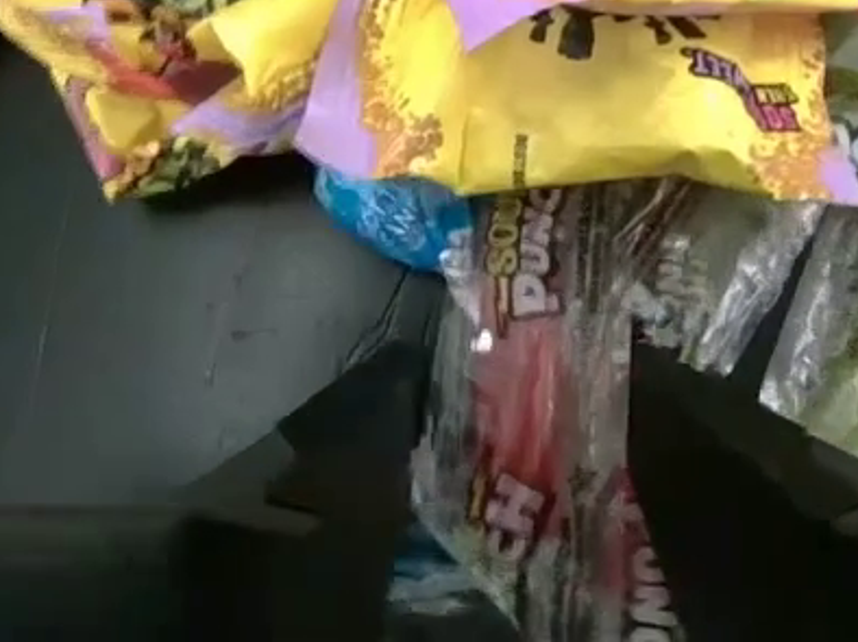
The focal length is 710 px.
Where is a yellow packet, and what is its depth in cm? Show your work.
Position in the image: (599, 96)
Opposite edges: (337, 12), (854, 176)
Apparent span = sqrt((854 - 337)**2 + (176 - 12)**2) = 542 px
Physical span ~ 7.1 cm
Distance from the camera = focal length * physical span / apparent span = 710 * 7.1 / 542 = 9.3 cm
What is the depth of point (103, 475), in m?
0.112
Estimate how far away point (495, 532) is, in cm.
10.1
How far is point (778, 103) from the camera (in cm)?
8.9
